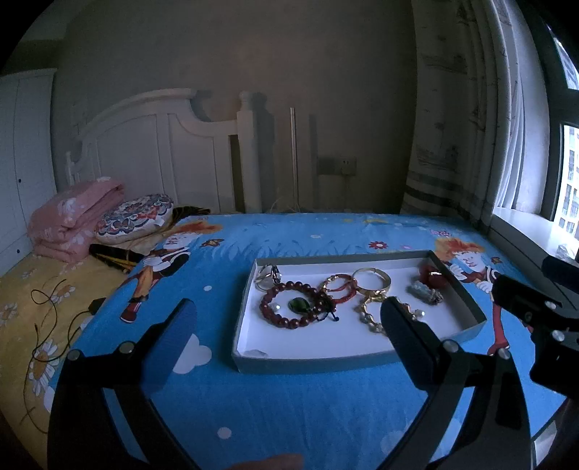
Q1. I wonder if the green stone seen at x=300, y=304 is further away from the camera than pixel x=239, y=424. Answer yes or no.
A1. yes

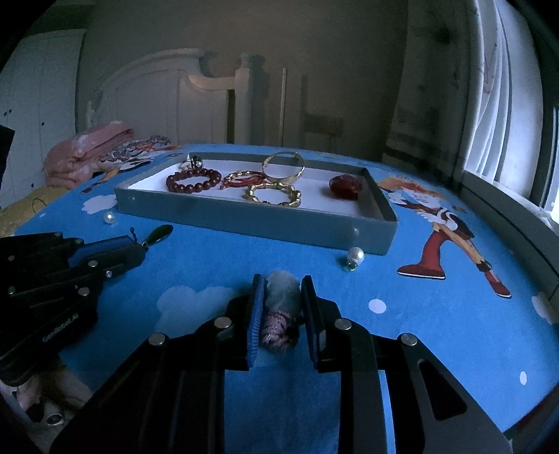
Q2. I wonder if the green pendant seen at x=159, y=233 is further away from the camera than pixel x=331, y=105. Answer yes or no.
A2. no

